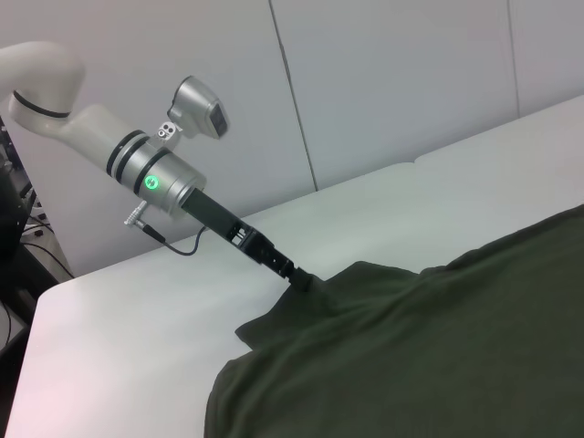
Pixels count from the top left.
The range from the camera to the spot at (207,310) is 62 cm.
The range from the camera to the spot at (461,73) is 92 cm.
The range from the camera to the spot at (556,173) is 71 cm.
